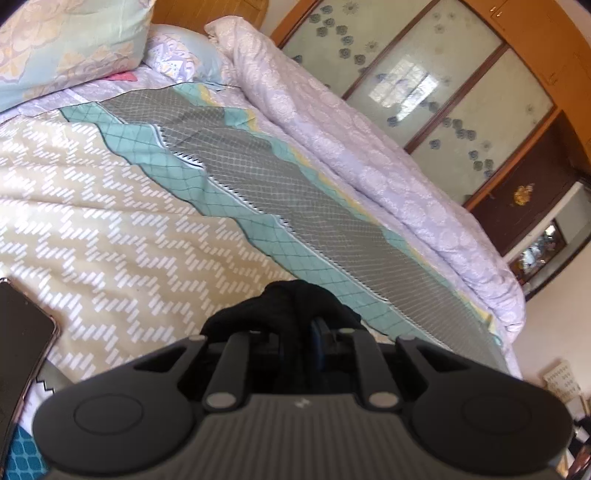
Prompt: Could you check if the surface at (474, 204) is closer to the camera than 0.9 metres?
(a) Yes
(b) No
Response: b

Prompt: Depth reading at the surface at (518, 227)?
(a) 5.6 metres
(b) 3.3 metres
(c) 1.9 metres
(d) 9.6 metres
Response: c

Prompt: Which is the more distant of the surface at (332, 50) and the surface at (306, 89)?
(a) the surface at (306, 89)
(b) the surface at (332, 50)
Response: b

Prompt: Which sits further from the lens, the surface at (297, 274) or the surface at (152, 303)?
(a) the surface at (297, 274)
(b) the surface at (152, 303)
Response: a

Prompt: is the surface at (462, 76) closer than 0.8 metres to the camera
(a) Yes
(b) No
Response: b

Prompt: Quick check: how far is the surface at (474, 204) from the surface at (297, 274)?
(a) 1.1 metres
(b) 2.2 metres
(c) 4.1 metres
(d) 0.6 metres
Response: b

Prompt: If I drew a straight line from the surface at (462, 76) to the surface at (332, 50), how long would it be?
(a) 1.0 metres
(b) 0.5 metres
(c) 0.2 metres
Response: a

